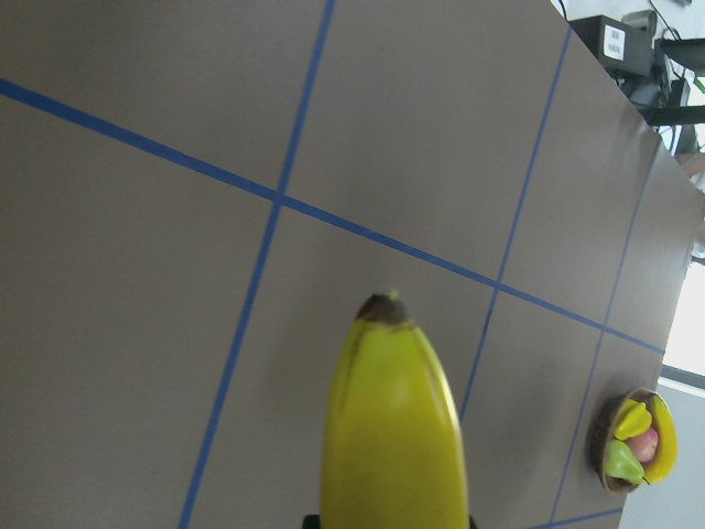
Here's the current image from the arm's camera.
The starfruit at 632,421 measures 7 centimeters across.
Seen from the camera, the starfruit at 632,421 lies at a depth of 104 centimeters.
